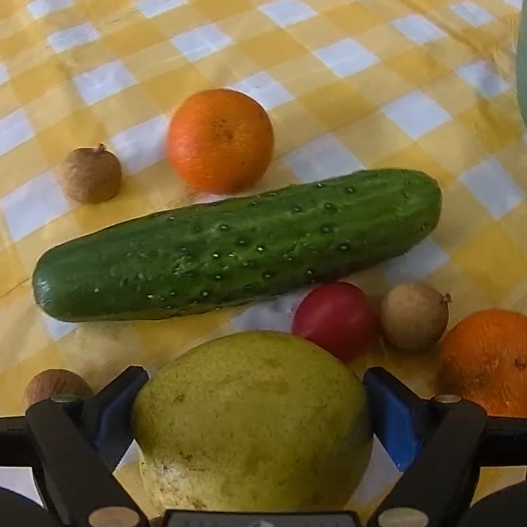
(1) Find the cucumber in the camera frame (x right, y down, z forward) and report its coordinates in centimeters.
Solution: (-0.7, -0.5, 16.3)
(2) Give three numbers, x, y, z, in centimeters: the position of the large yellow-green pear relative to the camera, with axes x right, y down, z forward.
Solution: (-0.2, 3.7, 10.7)
